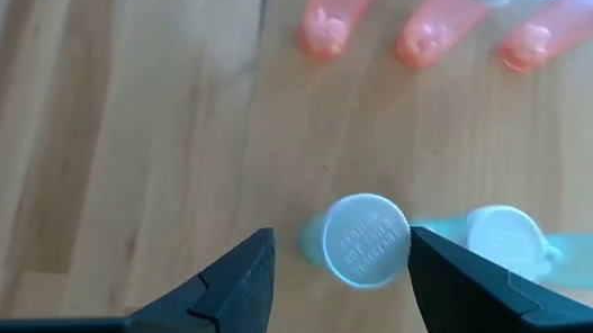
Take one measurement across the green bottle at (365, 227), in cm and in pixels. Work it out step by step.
Actual size ≈ 2.6 cm
Endpoints: (336, 277), (384, 197)
Size in pixels = √((384 − 336)² + (277 − 197)²) = 93 px
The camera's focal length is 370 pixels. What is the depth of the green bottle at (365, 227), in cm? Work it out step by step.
Depth = focal length × actual size ÷ size in pixels = 370 × 2.6 ÷ 93 = 10.3 cm
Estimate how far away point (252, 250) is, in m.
0.087
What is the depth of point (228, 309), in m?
0.063
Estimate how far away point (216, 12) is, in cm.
32.4
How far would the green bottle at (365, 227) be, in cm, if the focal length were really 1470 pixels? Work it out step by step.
Depth = focal length × actual size ÷ size in pixels = 1470 × 2.6 ÷ 93 = 41.1 cm
